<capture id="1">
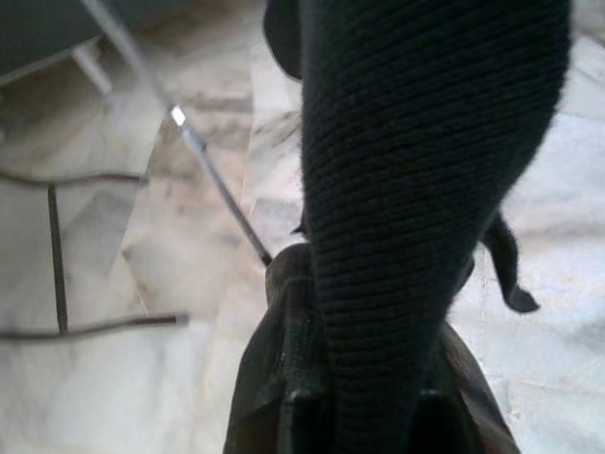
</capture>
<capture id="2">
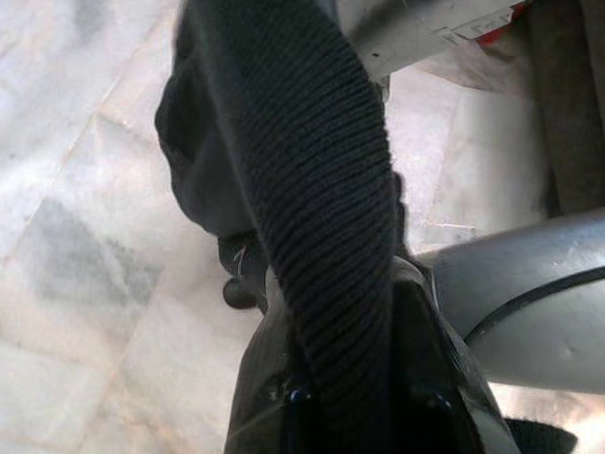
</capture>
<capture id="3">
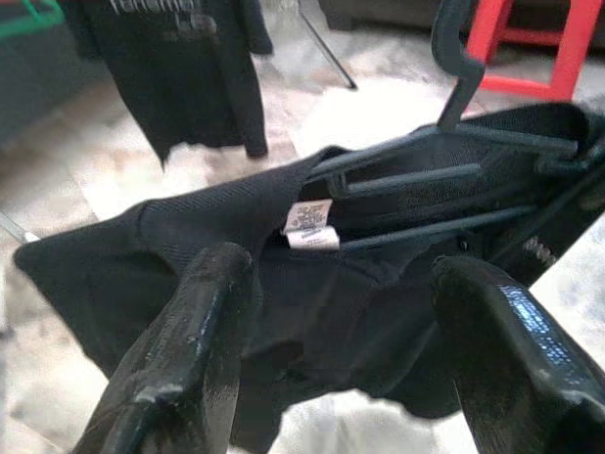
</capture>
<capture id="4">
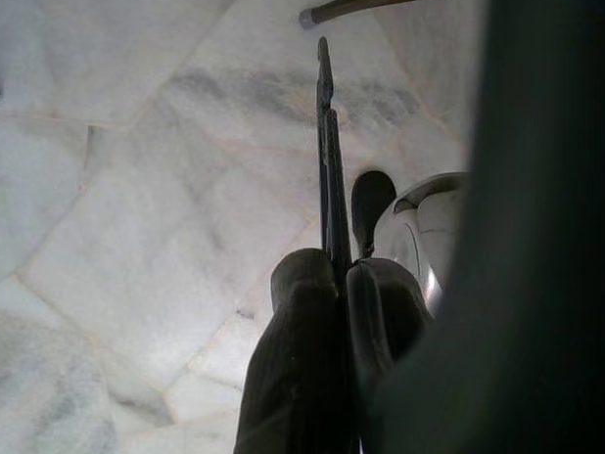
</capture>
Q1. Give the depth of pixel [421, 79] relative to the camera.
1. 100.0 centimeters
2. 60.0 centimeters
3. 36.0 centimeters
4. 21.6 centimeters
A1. 2.

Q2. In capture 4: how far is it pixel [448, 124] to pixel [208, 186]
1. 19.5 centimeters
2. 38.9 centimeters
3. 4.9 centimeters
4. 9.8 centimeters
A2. 2.

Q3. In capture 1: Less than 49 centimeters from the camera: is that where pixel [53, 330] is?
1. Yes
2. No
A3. 2.

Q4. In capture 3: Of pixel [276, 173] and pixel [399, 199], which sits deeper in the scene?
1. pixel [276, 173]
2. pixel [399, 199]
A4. 2.

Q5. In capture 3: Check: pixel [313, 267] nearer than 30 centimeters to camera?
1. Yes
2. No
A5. 1.

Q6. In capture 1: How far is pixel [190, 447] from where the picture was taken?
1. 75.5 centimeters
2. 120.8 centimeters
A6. 1.

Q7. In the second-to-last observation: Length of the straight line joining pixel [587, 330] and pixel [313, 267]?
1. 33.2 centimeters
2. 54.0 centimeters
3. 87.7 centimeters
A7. 3.

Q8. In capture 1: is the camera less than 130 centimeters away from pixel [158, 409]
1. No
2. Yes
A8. 2.

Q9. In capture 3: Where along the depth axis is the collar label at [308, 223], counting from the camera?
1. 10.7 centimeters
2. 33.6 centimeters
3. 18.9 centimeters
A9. 3.

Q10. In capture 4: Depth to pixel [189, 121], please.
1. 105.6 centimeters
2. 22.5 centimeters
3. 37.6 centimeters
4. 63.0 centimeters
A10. 4.

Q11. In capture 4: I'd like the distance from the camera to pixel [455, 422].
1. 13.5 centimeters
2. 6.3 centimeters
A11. 2.

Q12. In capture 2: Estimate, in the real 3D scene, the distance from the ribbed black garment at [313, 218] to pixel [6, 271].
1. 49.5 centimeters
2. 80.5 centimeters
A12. 2.

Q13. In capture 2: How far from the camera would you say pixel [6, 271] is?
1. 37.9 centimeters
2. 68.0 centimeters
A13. 2.

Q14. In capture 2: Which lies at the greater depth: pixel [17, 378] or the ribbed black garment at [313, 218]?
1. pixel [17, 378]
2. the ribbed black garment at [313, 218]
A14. 1.

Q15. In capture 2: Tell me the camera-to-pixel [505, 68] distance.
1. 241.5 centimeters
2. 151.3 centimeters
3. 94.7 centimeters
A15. 3.

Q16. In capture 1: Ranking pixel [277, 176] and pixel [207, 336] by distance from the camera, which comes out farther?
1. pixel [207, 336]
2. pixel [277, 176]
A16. 2.

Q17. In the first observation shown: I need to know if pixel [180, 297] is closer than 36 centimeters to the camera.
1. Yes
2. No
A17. 2.

